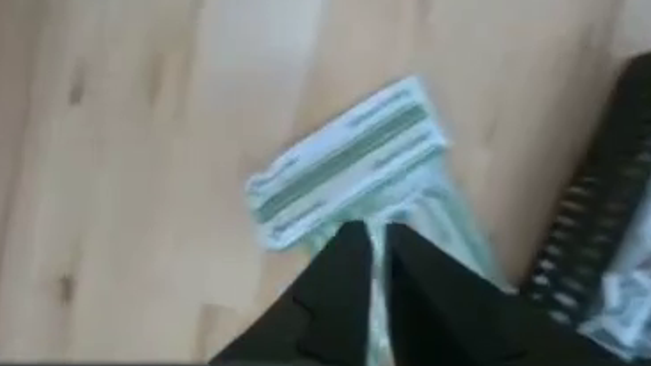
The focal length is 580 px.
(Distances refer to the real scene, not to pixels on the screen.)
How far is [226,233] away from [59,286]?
70 millimetres

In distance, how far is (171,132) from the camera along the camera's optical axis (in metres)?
0.23

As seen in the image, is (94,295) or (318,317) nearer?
(318,317)

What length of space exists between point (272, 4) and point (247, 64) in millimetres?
26

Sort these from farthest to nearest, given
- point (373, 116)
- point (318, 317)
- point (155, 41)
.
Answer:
point (373, 116) > point (155, 41) > point (318, 317)

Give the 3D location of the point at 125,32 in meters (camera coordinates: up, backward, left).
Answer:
(0.057, -0.214, 0.077)

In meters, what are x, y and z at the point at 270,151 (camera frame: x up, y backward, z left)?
(0.013, -0.242, 0.023)

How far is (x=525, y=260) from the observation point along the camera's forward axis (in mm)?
271

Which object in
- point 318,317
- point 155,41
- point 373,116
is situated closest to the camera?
point 318,317

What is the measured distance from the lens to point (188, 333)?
251mm

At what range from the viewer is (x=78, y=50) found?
0.21 m

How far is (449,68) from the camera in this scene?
0.24 m

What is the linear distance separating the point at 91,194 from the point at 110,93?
0.04 m

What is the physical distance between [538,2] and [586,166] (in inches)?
2.98

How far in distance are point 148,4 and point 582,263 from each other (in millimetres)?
199

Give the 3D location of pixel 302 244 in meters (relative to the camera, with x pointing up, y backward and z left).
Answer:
(-0.027, -0.254, 0.010)

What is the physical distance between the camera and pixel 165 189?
0.24 meters

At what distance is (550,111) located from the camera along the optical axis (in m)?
0.26

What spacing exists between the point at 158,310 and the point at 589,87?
216 millimetres

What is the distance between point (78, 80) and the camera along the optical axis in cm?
21.8

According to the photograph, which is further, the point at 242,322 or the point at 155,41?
the point at 242,322

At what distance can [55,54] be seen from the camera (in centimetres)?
21.3

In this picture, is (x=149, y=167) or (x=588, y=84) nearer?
(x=149, y=167)
